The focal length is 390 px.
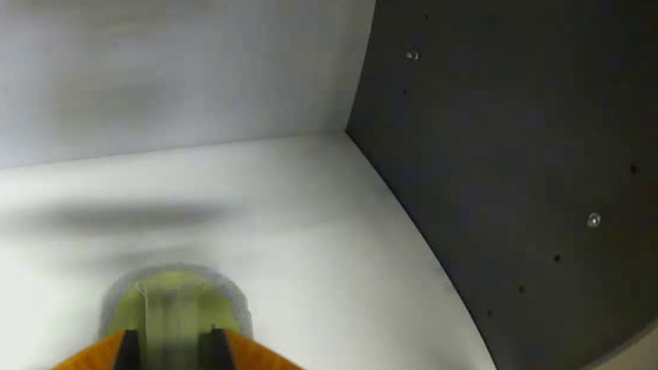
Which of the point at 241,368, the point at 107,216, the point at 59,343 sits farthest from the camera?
the point at 107,216

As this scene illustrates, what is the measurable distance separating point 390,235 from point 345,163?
7.9 cm

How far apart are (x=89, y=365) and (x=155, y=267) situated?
4.53 inches

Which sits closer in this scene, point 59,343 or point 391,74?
point 59,343

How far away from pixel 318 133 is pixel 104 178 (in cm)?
18.1

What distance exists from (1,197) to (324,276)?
0.770 feet

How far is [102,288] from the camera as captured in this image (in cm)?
18.4

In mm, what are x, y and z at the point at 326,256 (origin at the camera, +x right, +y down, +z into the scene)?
(0, 51, 243)

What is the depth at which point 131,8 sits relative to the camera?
187 millimetres

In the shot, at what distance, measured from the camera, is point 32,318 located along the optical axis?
15.4cm

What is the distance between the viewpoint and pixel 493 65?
18.9 cm

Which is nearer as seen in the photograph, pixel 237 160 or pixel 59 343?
pixel 59 343

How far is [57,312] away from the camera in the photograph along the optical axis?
163 millimetres

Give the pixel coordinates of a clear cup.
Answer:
[177,348]

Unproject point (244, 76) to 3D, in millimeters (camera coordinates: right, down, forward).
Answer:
(-56, -88, 262)

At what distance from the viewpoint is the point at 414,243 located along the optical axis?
0.27 m

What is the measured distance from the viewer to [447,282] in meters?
0.25

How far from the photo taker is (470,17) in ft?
0.63
